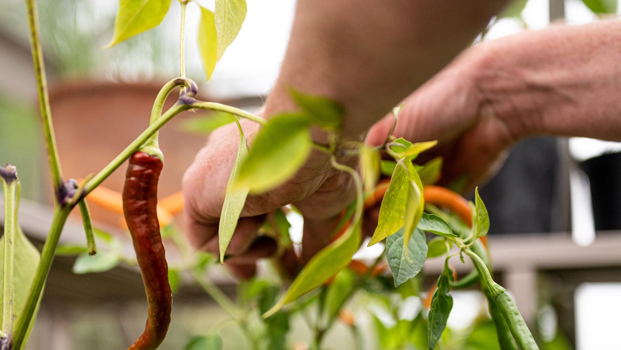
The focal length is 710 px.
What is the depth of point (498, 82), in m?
0.50
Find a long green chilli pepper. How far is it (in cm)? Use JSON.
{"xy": [152, 285], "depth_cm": 28.5}
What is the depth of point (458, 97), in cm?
49.5
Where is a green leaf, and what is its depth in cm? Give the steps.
Position in the image: (233, 199)
Edge pixels: (222, 261), (240, 123)
Span in pixels = √((240 - 222)² + (261 - 123)²) = 139 px
Actual span ≈ 5.5 cm
Depth = focal length × actual span / span in pixels = 710 × 5.5 / 139 = 28.1 cm
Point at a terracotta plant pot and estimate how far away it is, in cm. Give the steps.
Position in the image: (116, 128)
Edge pixels: (53, 115), (197, 150)
Span in pixels = √((197 - 53)² + (150 - 115)²) = 148 px
Actual span ≈ 14.1 cm
Depth = focal length × actual span / span in pixels = 710 × 14.1 / 148 = 67.6 cm
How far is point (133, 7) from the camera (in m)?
0.30
